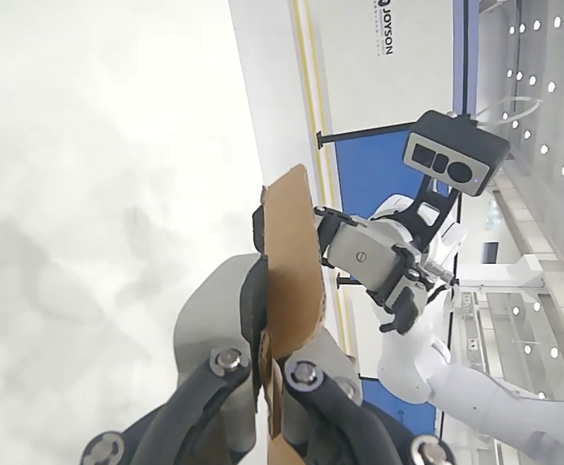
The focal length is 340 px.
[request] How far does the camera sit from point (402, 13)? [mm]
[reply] 2572 millimetres.
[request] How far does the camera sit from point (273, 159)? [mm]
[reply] 2241 millimetres.
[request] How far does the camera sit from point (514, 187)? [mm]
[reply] 6185 millimetres.
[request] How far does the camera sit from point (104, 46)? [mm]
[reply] 343 millimetres.
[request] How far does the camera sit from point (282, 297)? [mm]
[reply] 116 millimetres.
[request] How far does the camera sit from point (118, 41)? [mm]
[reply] 361 millimetres.
